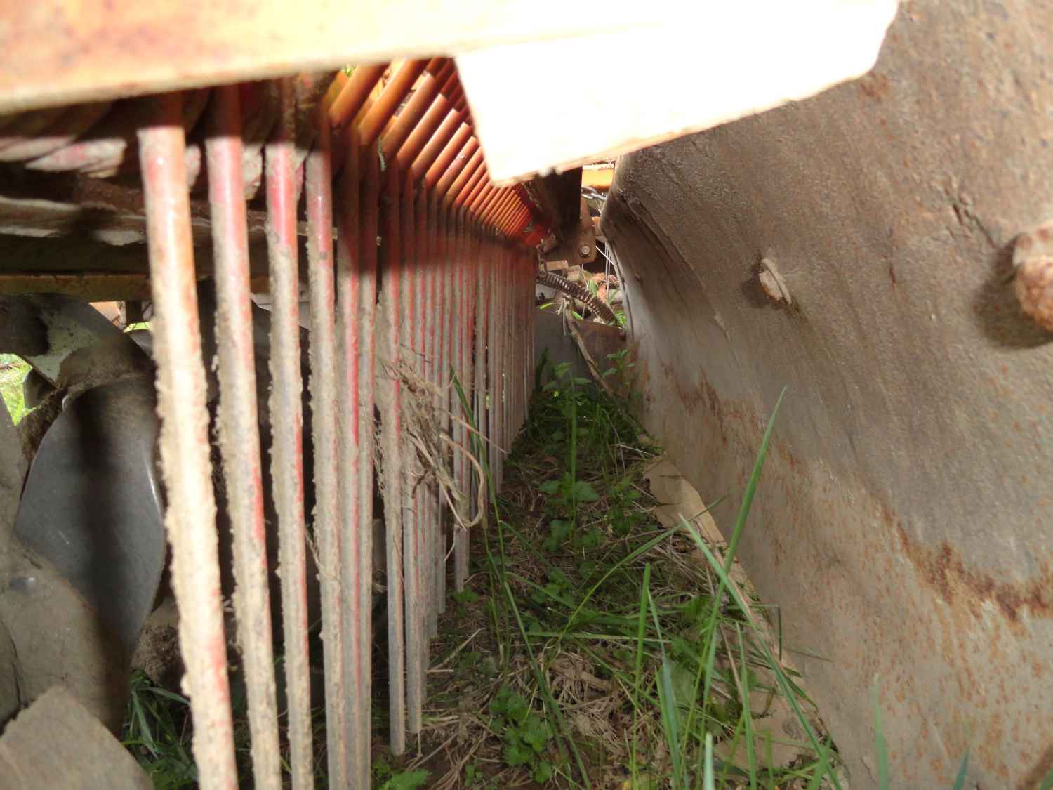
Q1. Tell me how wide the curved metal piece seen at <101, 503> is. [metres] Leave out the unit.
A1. 0.126

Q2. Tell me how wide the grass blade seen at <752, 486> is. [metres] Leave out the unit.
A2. 0.006

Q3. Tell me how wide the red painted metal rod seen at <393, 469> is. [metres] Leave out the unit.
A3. 0.014

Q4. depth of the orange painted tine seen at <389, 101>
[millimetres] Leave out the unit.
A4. 774

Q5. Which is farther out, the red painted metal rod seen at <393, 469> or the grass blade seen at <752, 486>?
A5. red painted metal rod

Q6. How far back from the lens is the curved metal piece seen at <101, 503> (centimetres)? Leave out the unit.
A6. 97.9

